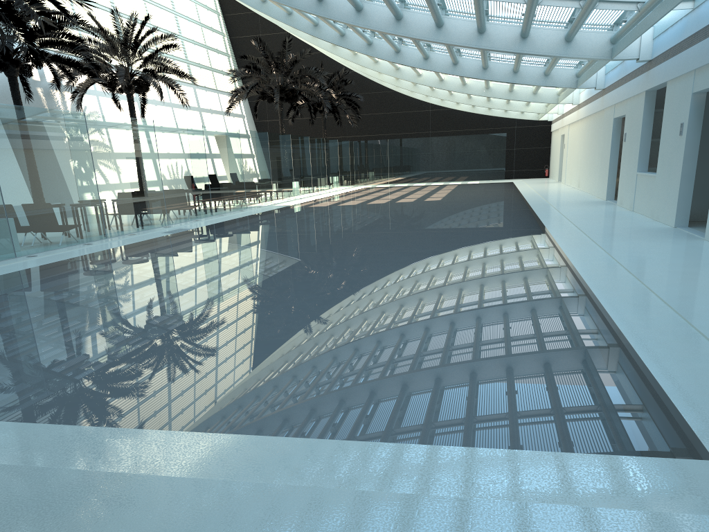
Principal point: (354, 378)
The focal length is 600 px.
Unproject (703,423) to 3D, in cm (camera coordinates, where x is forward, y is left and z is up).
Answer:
(330, -190, -25)

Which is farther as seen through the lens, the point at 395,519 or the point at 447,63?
the point at 447,63

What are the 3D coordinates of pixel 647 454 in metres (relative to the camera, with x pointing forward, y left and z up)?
(3.00, -1.46, -0.38)

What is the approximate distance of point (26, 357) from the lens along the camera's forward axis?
5.12m

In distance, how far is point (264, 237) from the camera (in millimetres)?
13061

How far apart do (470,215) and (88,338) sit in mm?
12349

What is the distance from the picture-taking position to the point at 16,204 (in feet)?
36.5

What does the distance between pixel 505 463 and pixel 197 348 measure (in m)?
3.09

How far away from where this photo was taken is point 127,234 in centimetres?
1454

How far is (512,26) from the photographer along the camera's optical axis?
1345 cm

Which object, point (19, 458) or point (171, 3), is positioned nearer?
point (19, 458)

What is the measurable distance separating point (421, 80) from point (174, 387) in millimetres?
24737

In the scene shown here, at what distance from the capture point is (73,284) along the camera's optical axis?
8.45 meters

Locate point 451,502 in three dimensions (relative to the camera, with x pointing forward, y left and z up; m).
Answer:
(2.58, -0.41, -0.53)

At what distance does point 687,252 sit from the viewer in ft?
27.7

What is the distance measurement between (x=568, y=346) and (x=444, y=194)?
884 inches

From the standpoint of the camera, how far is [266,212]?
2020 centimetres

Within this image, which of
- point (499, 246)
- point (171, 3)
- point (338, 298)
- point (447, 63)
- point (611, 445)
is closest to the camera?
point (611, 445)

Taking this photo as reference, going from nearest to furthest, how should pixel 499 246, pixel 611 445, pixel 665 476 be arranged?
pixel 665 476, pixel 611 445, pixel 499 246

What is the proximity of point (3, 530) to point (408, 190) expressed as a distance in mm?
30394

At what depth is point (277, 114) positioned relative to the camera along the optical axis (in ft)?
128

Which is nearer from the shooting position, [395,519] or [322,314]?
[395,519]

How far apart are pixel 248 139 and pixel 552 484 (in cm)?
2130
